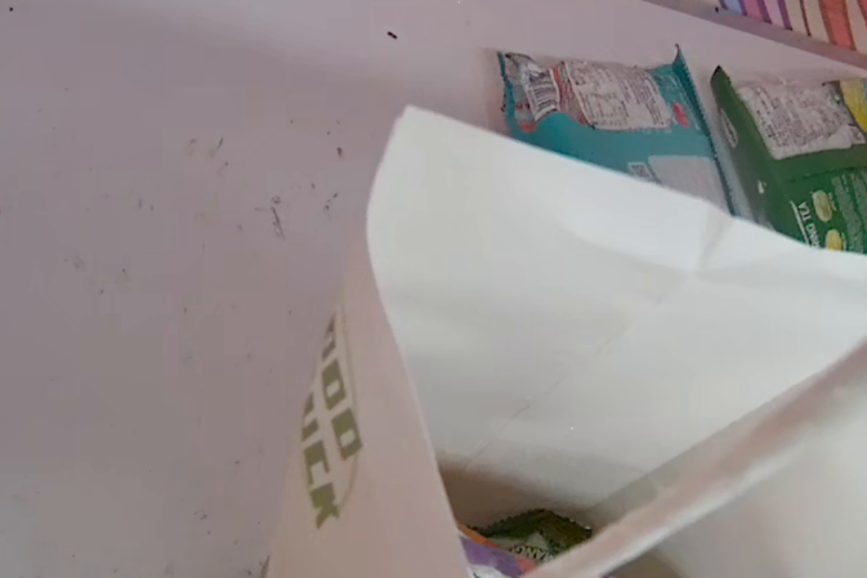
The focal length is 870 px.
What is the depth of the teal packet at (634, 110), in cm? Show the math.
Real span ~ 13.0 cm
Opposite edges: (499, 63), (713, 137)
Apparent span = sqrt((713 - 499)**2 + (137 - 63)**2) = 226 px
Depth = focal length * real span / apparent span = 870 * 13.0 / 226 = 50.0 cm
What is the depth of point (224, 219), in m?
0.40
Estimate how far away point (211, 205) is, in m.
0.40
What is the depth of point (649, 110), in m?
0.49
